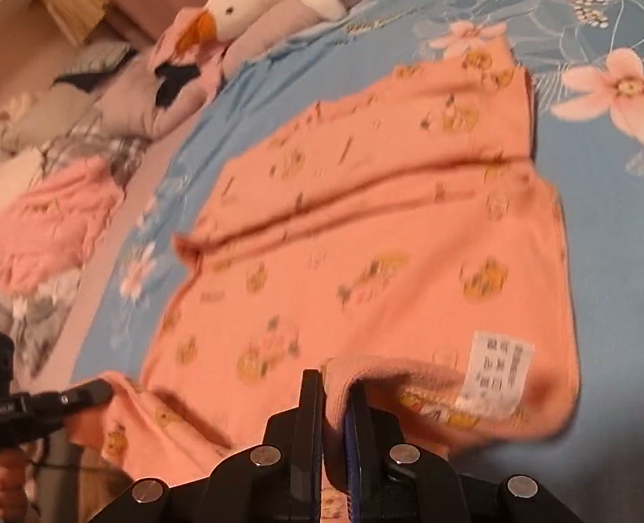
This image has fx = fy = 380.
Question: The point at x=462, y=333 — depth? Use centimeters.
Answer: about 17 cm

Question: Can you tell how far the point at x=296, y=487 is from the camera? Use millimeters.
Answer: about 67 mm

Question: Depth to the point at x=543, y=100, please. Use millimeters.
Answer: about 215 mm

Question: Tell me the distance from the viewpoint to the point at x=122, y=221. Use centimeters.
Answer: about 80 cm

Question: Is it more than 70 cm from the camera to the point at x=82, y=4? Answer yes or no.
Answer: yes

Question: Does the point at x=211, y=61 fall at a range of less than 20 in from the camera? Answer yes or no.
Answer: no

